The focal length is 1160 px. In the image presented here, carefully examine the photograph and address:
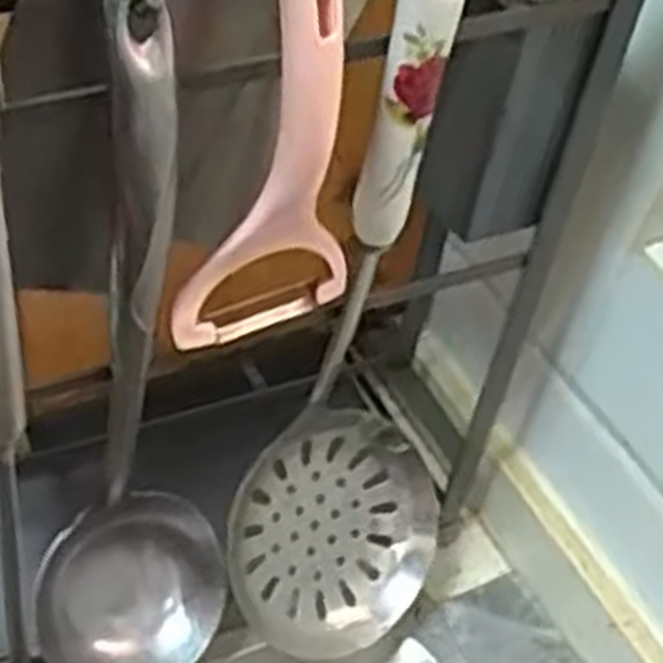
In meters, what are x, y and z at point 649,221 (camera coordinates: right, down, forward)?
(0.136, -0.048, 0.521)

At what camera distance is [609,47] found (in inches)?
17.27

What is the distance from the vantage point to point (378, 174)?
0.401 meters

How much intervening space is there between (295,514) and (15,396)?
0.204m

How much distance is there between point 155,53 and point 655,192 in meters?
0.265

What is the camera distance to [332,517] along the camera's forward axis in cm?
56.0

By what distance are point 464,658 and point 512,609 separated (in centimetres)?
4.7

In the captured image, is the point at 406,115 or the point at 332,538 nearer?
the point at 406,115

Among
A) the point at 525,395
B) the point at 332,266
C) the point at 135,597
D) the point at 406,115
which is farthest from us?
the point at 525,395

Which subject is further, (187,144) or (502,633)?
(502,633)

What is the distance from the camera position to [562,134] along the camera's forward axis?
1.528 feet

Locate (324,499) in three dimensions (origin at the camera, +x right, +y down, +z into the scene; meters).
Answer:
(-0.004, 0.080, 0.555)

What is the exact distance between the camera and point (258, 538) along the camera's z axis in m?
0.532

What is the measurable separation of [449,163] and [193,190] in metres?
0.122

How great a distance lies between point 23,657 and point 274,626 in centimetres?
11.7

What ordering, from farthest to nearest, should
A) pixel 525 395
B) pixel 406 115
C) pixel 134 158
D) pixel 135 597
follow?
pixel 525 395, pixel 135 597, pixel 406 115, pixel 134 158

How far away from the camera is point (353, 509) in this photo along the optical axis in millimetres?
567

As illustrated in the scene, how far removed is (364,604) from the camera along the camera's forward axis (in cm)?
55.9

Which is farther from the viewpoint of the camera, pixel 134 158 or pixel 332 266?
pixel 332 266

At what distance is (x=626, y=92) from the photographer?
0.499 meters

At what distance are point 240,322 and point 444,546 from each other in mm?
266

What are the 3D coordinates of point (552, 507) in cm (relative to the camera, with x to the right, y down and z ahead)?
(11.2, 9.0, 61.1)

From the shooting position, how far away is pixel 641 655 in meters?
0.563
